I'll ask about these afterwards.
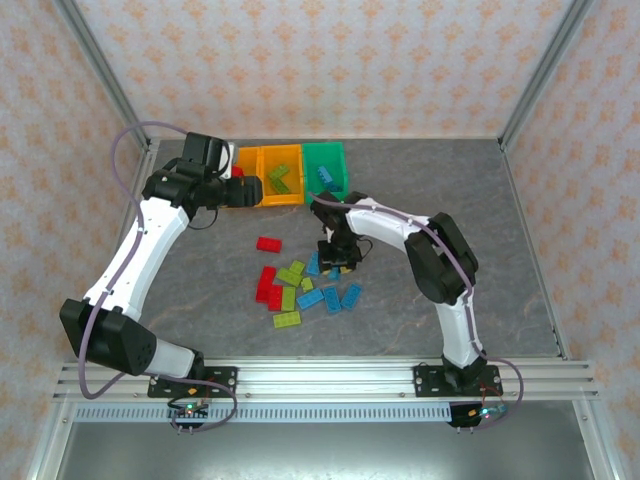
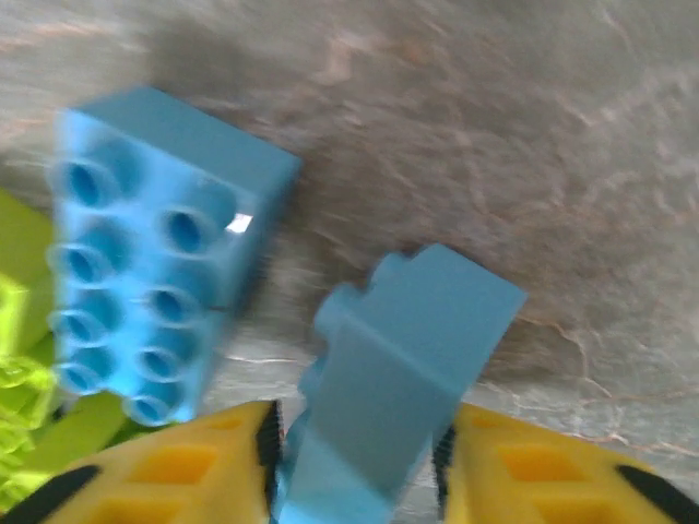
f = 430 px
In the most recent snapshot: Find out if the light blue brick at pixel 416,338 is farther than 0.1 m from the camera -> nope
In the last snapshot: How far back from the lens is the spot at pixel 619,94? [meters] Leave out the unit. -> 0.063
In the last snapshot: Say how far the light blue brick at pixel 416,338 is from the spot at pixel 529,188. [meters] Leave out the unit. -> 0.033
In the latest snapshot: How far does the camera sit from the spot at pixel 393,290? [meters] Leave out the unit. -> 0.069
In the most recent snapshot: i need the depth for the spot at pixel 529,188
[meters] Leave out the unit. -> 0.073
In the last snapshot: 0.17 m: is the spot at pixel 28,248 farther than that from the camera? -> nope
